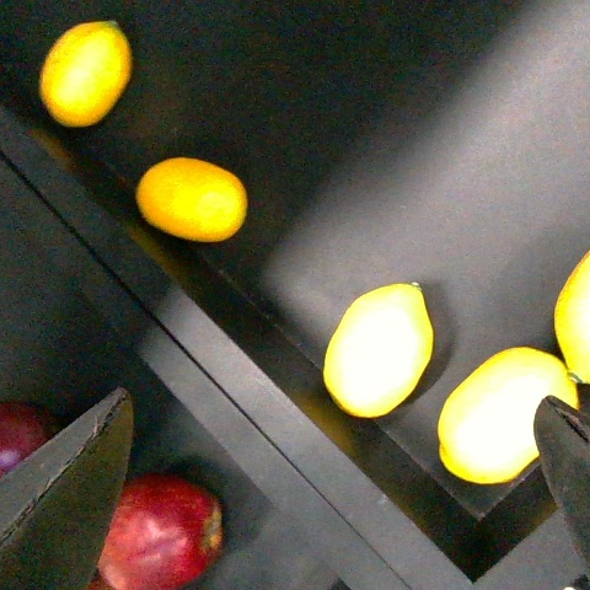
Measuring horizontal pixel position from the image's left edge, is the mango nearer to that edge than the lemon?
Yes.
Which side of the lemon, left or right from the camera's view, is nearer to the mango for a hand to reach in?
Left.
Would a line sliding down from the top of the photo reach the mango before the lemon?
Yes.
